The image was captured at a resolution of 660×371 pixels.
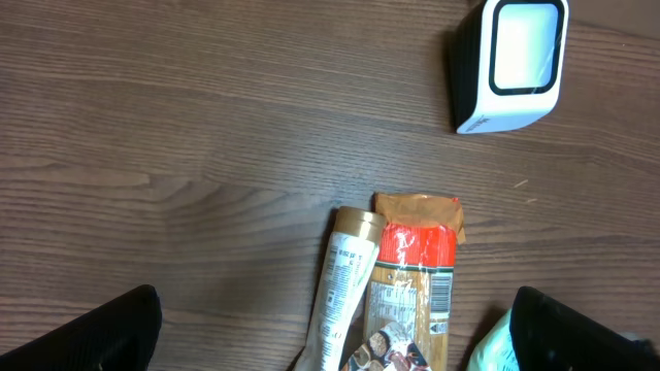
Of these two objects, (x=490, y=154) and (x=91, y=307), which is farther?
(x=490, y=154)

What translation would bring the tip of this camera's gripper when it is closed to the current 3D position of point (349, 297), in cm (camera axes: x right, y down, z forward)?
(1.6, 6.2, 19.6)

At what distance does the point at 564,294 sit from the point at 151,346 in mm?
436

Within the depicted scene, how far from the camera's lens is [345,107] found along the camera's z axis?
0.36 metres

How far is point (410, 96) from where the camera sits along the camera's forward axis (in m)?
0.37

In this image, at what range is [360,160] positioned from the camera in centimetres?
35.5

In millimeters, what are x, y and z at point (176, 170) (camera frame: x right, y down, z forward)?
(-151, -16, 326)

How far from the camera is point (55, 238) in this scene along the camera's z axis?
0.998 feet

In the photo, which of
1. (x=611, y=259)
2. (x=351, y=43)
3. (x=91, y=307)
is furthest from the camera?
(x=611, y=259)

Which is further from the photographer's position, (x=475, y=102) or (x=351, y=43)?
(x=351, y=43)

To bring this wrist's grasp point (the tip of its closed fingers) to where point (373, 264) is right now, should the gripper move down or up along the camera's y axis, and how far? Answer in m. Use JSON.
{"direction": "down", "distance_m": 0.038}

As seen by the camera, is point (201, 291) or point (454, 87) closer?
point (201, 291)

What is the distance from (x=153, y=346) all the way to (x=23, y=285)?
0.31 meters

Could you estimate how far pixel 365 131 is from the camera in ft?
1.18

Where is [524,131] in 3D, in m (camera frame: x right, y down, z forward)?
(0.226, -0.065, 0.389)

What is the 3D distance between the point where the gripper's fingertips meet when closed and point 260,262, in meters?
0.25

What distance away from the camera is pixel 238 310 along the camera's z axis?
324 millimetres

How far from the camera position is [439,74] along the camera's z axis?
0.38m

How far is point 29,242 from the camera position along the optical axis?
0.30 metres

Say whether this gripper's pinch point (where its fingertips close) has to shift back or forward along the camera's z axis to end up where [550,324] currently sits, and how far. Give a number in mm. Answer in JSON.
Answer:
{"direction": "back", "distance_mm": 20}

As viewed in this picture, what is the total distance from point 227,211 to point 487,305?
0.29 meters

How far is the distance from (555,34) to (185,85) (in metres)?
0.36

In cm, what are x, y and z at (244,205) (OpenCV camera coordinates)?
(-8.6, 1.9, 33.3)

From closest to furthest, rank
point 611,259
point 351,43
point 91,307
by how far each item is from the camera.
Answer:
point 91,307
point 351,43
point 611,259

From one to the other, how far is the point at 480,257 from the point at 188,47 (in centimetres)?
38.0

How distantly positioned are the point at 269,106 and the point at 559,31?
28.3 centimetres

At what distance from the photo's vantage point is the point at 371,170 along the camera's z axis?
0.36 m
